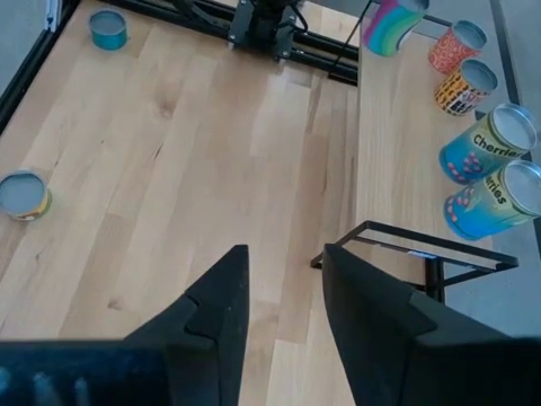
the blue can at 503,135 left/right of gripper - right
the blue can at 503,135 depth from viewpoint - 0.43m
